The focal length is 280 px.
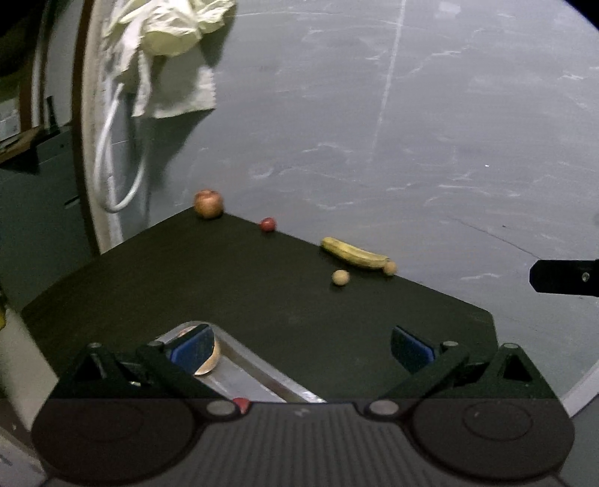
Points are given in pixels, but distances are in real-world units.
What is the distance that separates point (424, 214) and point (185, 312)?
0.411m

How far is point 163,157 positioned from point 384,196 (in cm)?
54.1

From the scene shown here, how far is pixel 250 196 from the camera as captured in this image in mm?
569

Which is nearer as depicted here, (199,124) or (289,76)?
(289,76)

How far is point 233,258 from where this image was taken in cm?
47.4

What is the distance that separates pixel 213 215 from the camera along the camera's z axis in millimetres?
562

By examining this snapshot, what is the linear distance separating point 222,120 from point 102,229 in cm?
48.7

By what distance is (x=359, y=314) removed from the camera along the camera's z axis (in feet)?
1.345

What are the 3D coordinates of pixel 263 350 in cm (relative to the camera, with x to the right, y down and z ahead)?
(-4.9, 11.3, 32.7)

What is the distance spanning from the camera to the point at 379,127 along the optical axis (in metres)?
0.408

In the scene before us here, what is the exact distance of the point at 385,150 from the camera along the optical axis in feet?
1.389

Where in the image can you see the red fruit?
(242, 404)

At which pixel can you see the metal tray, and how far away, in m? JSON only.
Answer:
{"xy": [258, 369], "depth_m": 0.288}

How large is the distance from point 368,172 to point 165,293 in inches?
14.99

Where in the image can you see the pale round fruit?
(208, 360)

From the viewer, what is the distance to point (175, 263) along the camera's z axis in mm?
431

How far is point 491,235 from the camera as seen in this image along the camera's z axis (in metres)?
0.408

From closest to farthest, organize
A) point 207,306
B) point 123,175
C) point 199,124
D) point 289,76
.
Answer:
point 207,306 → point 289,76 → point 199,124 → point 123,175

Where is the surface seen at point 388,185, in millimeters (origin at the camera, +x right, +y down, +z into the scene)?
(146, -124, 451)

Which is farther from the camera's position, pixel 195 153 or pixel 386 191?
pixel 195 153
